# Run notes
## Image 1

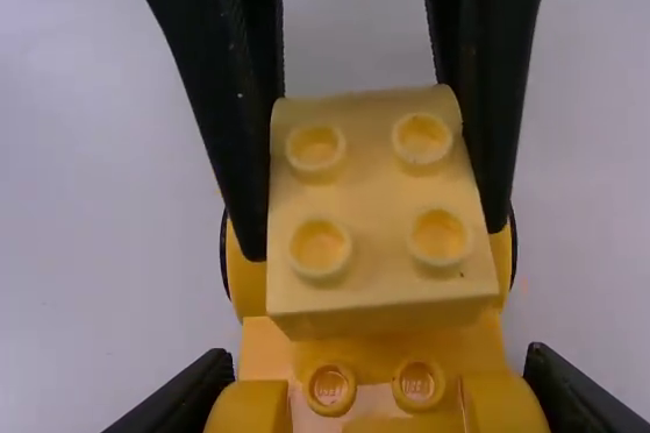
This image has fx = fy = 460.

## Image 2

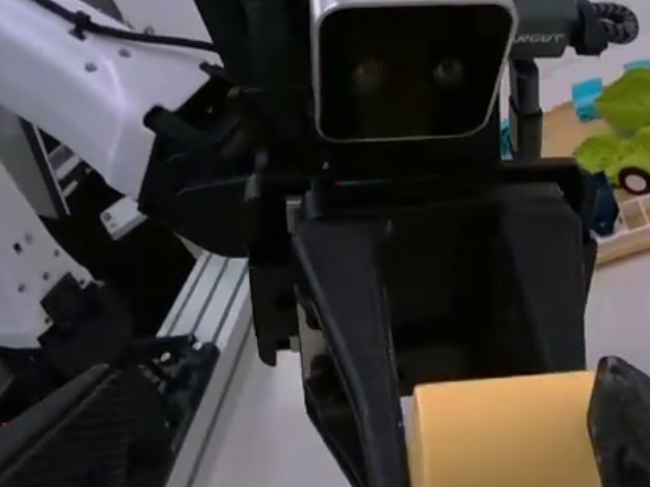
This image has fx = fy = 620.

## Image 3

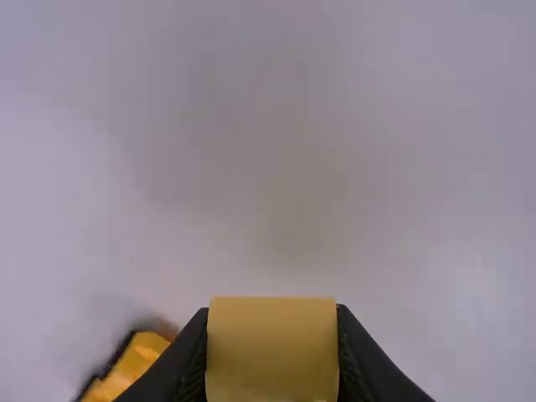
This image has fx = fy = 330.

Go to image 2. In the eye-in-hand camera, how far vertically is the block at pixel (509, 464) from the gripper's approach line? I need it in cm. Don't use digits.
down one centimetre
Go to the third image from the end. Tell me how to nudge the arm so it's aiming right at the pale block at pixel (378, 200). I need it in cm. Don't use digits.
right zero centimetres, up four centimetres
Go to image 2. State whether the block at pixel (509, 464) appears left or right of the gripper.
right
